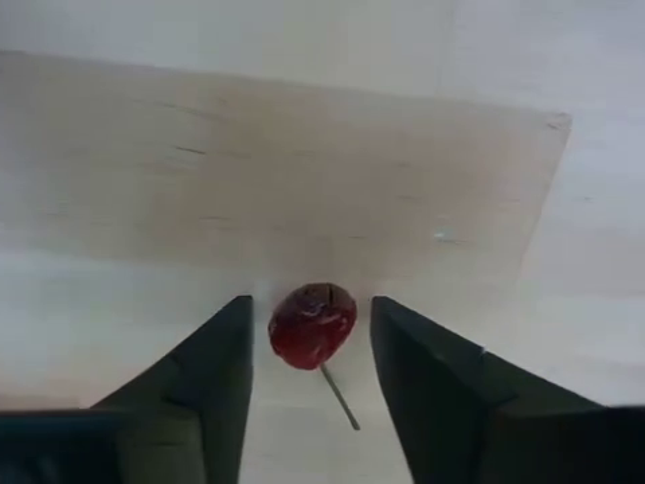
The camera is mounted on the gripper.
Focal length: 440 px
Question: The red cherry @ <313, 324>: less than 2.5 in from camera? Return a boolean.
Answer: False

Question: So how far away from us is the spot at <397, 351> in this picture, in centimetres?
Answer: 9.3 cm.

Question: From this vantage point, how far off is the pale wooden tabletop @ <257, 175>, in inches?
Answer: 3.8 in.

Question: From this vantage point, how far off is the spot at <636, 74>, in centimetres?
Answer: 10.0 cm.

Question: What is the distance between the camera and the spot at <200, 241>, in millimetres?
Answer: 102 mm.

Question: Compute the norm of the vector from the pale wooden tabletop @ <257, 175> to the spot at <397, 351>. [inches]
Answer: 1.9 in.

